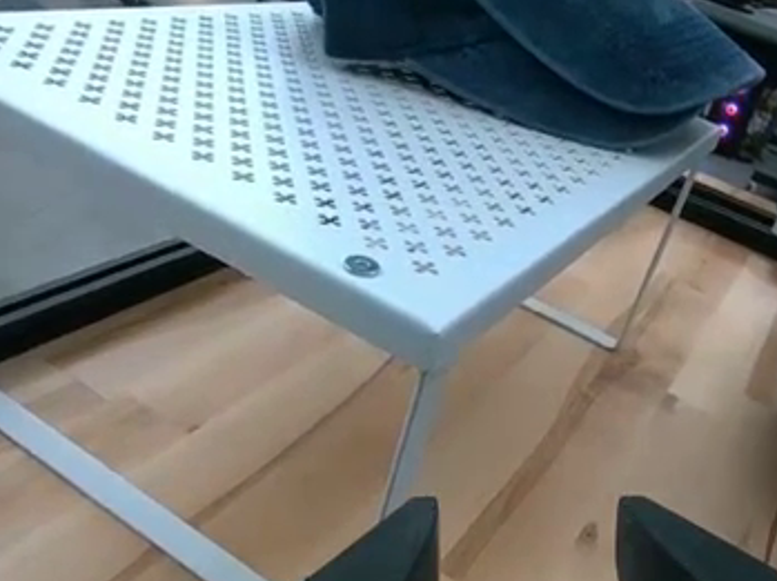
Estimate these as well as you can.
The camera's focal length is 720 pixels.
> Find how much the blue hat at x=595, y=65 is above or below the end effector axis, per the wrist camera. I need it in centimetres.
8.4 cm up
> Along the approach vector, what's the offset from the TCP to the white perforated rack at x=406, y=210 (centimetres)?
12.4 cm
> What planar nudge makes the fingers point straight at the white perforated rack at x=406, y=210 (centimetres)?
2.8 cm to the left; 3.5 cm up
> Should you shift left or right to be lined up with the blue hat at x=595, y=65?
Right
> Along the approach vector, what's the offset from the TCP to the blue hat at x=595, y=65 (centimetres)?
23.5 cm
